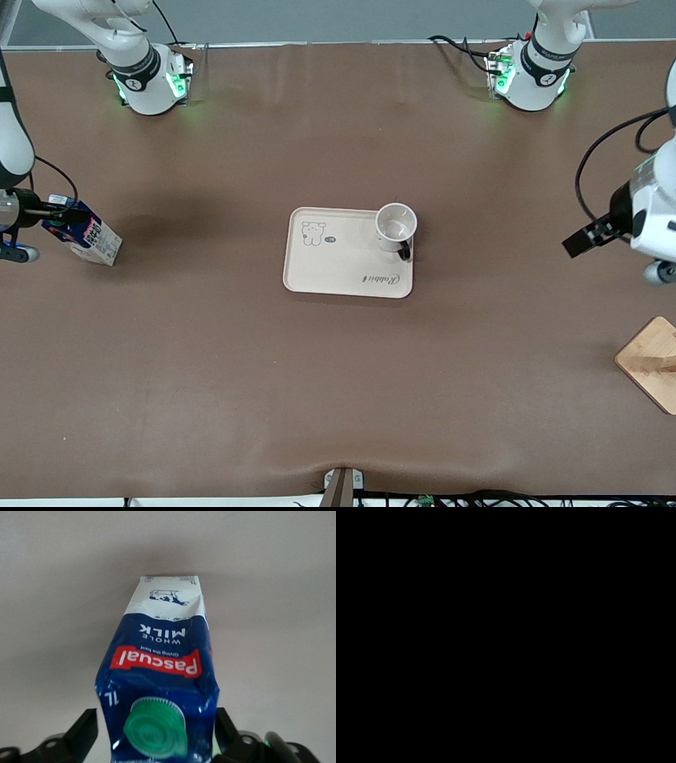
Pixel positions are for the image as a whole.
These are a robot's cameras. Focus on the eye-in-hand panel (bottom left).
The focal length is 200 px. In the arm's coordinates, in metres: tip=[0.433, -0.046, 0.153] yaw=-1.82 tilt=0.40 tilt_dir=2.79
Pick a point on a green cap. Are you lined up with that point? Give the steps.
Green cap: at (155, 729)
Spot straight below the gripper: (165, 624)
Offset right in the picture ≈ 0.005 m (measured in the arm's xy plane; from this camera angle, the point appears left of the landing spot)
Offset up in the picture ≈ 0.041 m (measured in the arm's xy plane; from this camera angle, the point appears below the landing spot)
Picture right, in the arm's axes = (cos(yaw), sin(yaw)) = (cos(-1.82), sin(-1.82)) = (-0.247, -0.969)
Picture up, in the arm's axes = (-sin(yaw), cos(yaw)) = (0.969, -0.247)
Move = offset right * picture right + offset up * picture up = 0.005 * (-0.247, -0.969) + 0.041 * (0.969, -0.247) = (0.038, -0.015) m
New position = tip + move = (0.433, -0.046) + (0.038, -0.015) = (0.471, -0.061) m
Length of the move = sqrt(0.038^2 + (-0.015)^2) = 0.041 m
Lined up (within 0.02 m)? 0.041 >= 0.02, so no
